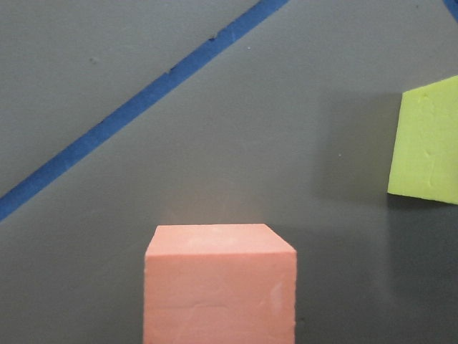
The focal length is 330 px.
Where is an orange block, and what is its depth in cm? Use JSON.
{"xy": [220, 281], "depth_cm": 13.3}
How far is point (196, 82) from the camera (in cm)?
18.7
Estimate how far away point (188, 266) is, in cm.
13.2
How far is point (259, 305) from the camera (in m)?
0.135
